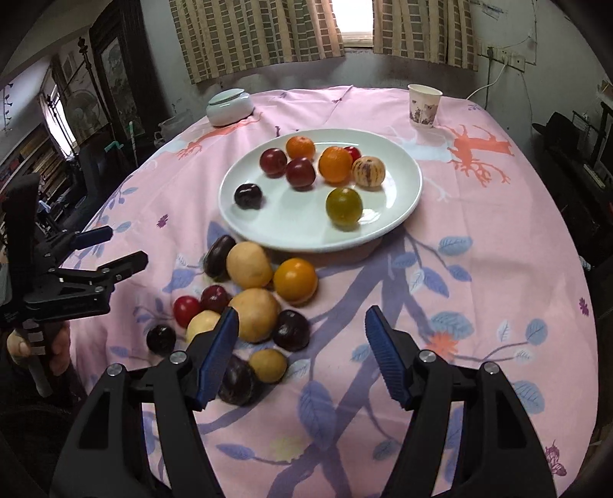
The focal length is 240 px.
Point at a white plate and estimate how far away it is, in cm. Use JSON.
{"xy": [299, 230], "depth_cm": 25.3}
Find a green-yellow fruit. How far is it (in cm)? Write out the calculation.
Pixel: (344, 207)
Edge pixels: (325, 204), (362, 213)
Size in pixels = √((362 - 325)² + (213 - 204)²) = 38 px
Actual size ≈ 3.7 cm
Distance from the camera = focal length × actual size / size in pixels = 240 × 3.7 / 38 = 23.4 cm
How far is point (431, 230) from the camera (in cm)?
22.5
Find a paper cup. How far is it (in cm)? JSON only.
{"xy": [423, 105], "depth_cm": 35.1}
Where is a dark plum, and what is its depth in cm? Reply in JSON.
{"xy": [238, 381], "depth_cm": 14.0}
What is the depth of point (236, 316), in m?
0.115
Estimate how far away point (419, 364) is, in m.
0.070
